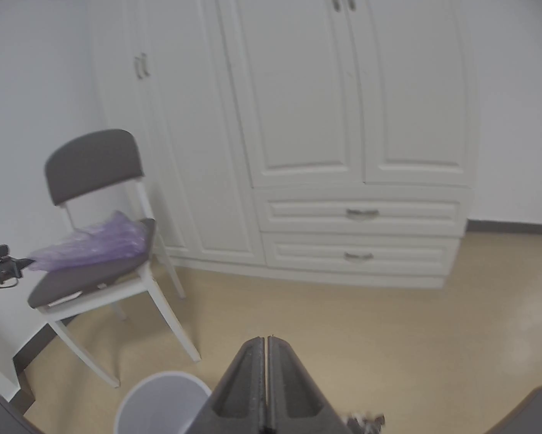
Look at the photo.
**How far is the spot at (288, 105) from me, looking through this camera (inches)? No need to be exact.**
24 inches

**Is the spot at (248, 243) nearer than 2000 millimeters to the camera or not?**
yes

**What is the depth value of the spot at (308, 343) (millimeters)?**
590 millimeters

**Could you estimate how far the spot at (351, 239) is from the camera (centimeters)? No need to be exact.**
72 centimeters

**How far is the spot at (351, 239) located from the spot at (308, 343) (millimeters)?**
404 millimeters

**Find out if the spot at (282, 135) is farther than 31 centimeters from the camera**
yes

